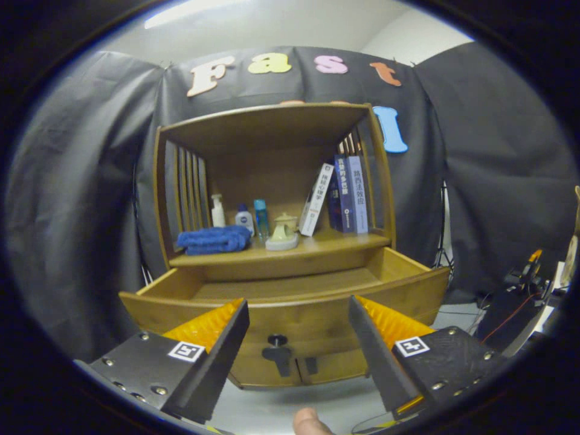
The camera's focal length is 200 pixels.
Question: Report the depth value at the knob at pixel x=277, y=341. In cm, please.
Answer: 21.5 centimeters

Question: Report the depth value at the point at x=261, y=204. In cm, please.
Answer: 65.5 centimeters

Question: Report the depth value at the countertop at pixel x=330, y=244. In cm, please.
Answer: 44.7 centimeters

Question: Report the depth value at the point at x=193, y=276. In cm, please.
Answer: 46.1 centimeters

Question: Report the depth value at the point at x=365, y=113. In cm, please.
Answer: 44.5 centimeters

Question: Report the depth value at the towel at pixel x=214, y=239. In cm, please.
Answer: 44.6 centimeters

